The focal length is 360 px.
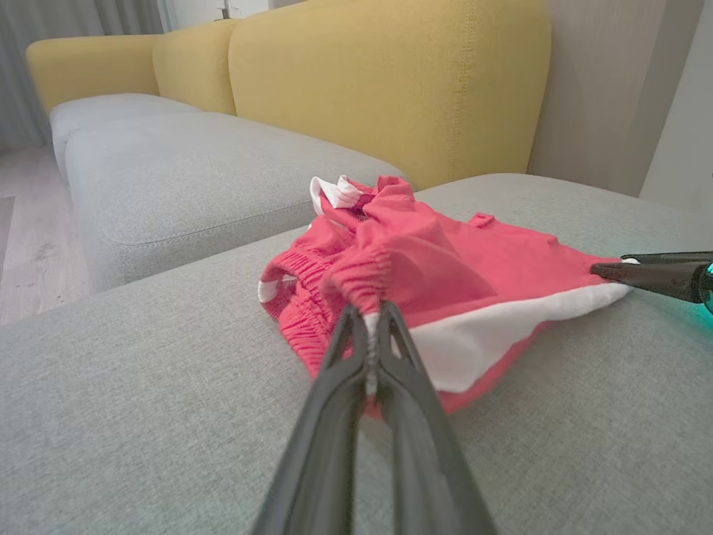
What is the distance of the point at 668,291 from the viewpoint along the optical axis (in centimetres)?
23.9

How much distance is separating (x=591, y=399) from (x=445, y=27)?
0.675 metres

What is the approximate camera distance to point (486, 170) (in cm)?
76.5

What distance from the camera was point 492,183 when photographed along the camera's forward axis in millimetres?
550

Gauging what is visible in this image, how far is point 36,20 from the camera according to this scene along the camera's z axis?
2.383 m

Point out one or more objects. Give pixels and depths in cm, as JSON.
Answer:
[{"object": "yellow backrest", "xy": [383, 75], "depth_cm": 77.6}]

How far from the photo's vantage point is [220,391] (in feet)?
0.633

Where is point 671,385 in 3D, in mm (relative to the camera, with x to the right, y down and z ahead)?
(183, 68, 196)

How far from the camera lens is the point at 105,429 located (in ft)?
0.574

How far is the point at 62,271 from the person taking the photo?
107.7 cm

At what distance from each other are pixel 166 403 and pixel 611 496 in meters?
0.216

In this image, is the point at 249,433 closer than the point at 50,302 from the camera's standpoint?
Yes

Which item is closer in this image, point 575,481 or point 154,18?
point 575,481

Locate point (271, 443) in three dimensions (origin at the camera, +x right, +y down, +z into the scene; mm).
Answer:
(-39, 82, 165)

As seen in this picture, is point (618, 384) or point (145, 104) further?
point (145, 104)

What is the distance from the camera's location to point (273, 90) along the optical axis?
116.6 cm

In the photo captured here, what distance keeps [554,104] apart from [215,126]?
872 millimetres

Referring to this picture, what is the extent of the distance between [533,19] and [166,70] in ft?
6.339
